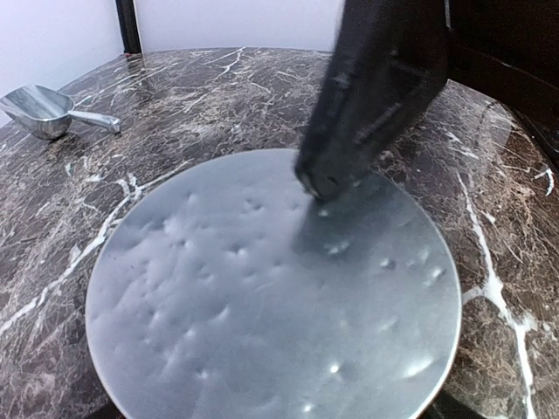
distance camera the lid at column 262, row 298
0.056 m
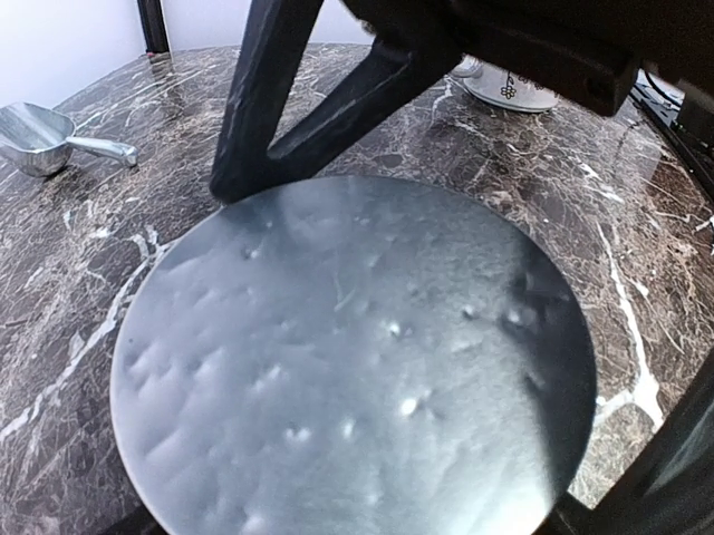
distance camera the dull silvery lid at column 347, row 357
0.056 m
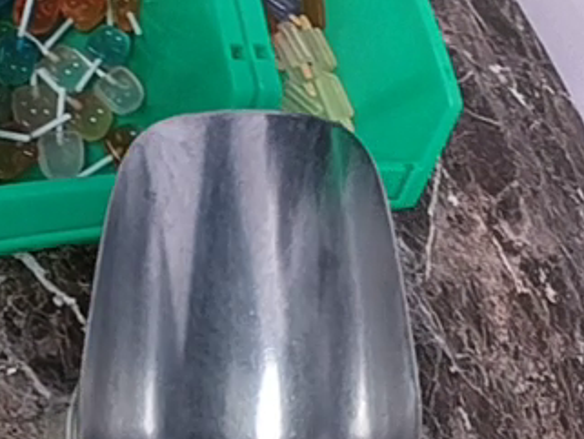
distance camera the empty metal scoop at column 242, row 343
0.100 m
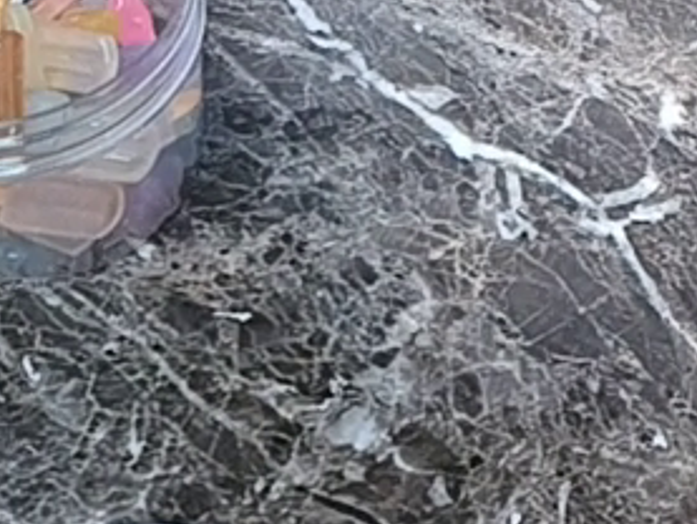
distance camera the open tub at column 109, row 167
0.174 m
